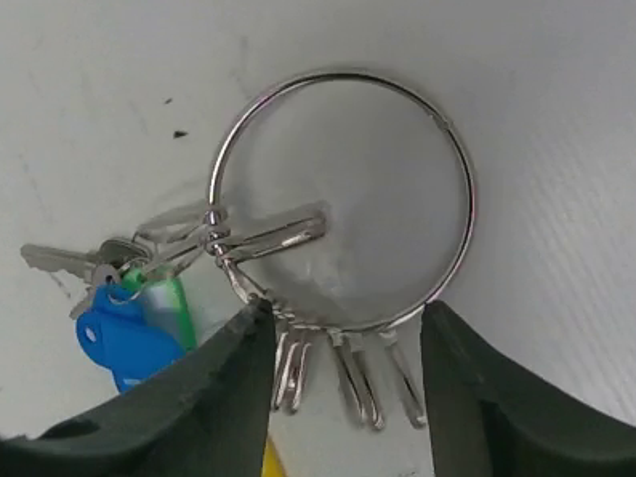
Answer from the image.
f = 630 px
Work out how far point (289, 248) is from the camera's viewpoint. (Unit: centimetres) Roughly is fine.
21 cm
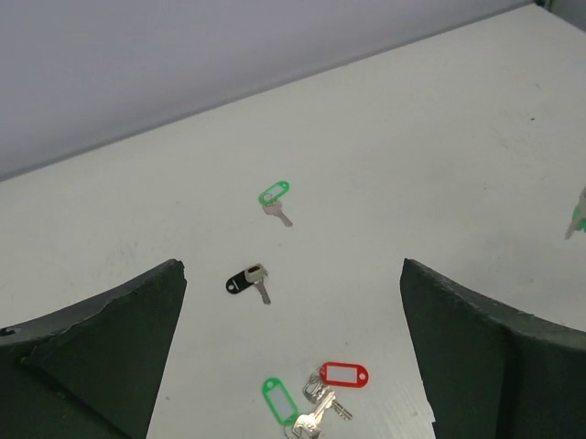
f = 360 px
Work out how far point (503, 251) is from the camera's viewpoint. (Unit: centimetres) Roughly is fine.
41 cm
